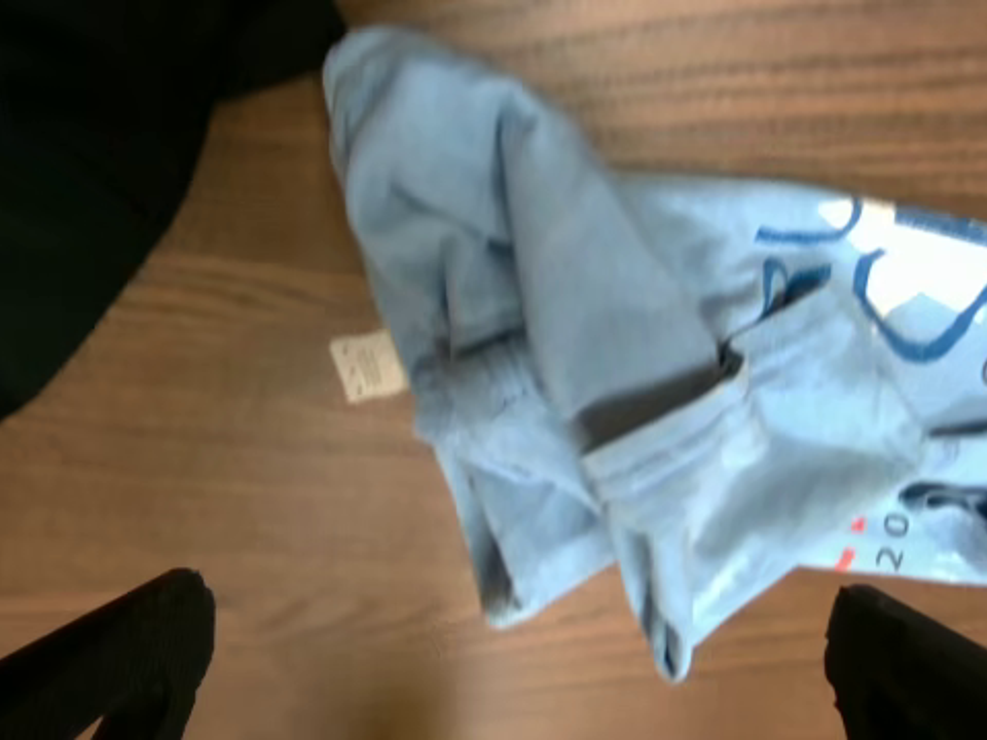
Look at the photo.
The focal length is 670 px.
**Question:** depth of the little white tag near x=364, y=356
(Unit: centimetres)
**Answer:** It's 25.1 centimetres away.

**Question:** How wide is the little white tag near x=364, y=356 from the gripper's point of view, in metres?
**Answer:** Maybe 0.022 metres.

